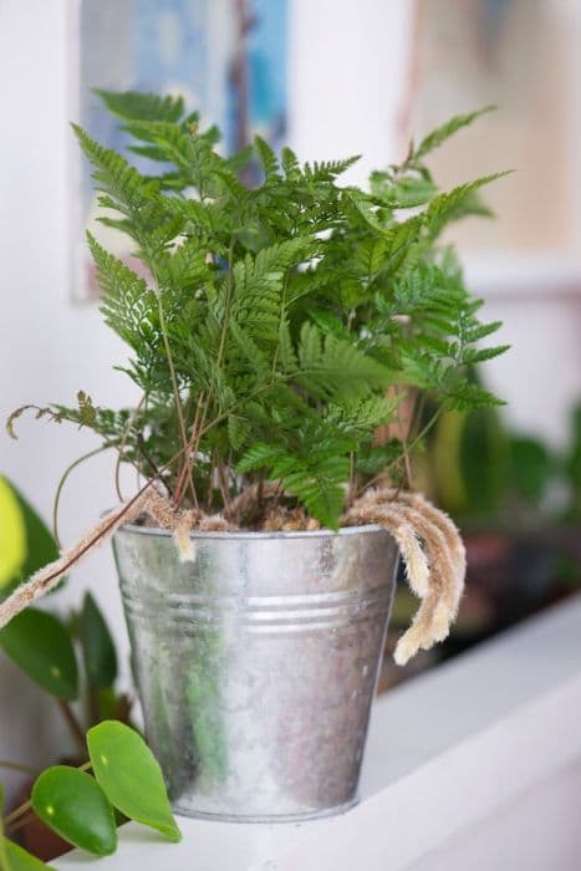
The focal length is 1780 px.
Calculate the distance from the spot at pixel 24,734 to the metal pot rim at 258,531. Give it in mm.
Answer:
221
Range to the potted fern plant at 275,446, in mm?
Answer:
779
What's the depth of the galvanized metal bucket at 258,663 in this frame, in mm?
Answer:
813
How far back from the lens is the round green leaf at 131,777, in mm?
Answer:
777
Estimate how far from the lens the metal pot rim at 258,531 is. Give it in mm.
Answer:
816
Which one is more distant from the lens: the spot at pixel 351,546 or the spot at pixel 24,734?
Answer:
spot at pixel 24,734
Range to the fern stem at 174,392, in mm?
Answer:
791
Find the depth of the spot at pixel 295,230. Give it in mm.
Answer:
781
